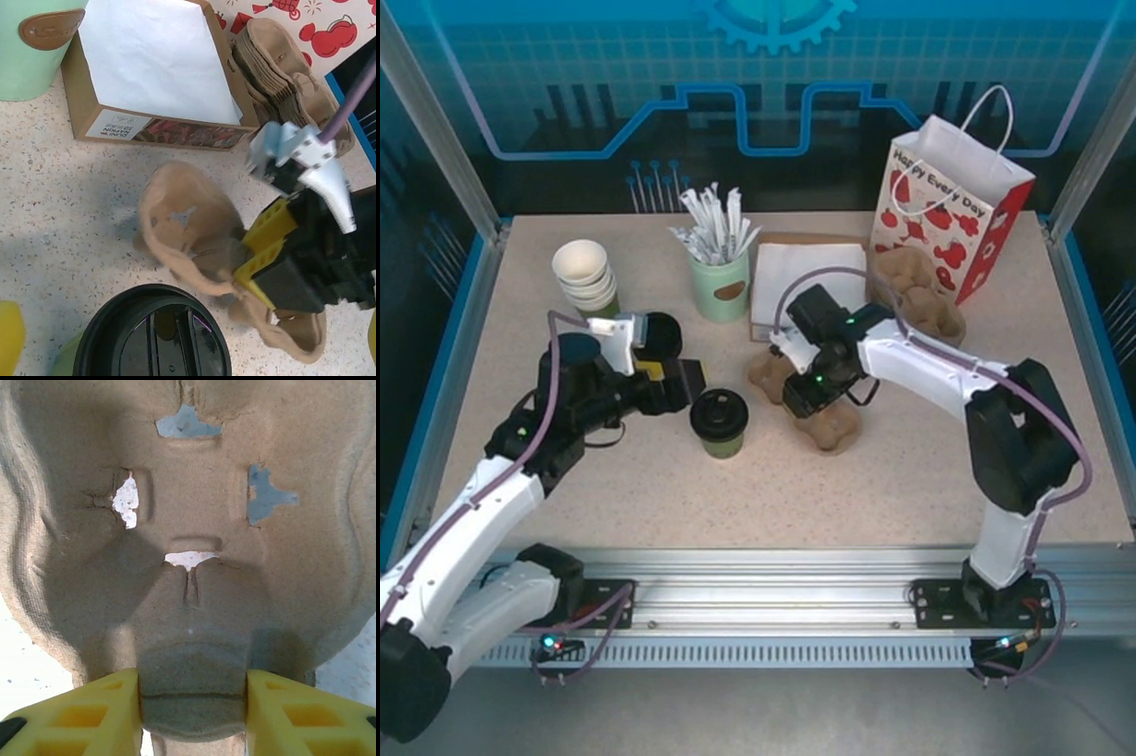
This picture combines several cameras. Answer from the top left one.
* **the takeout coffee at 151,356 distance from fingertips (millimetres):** 94
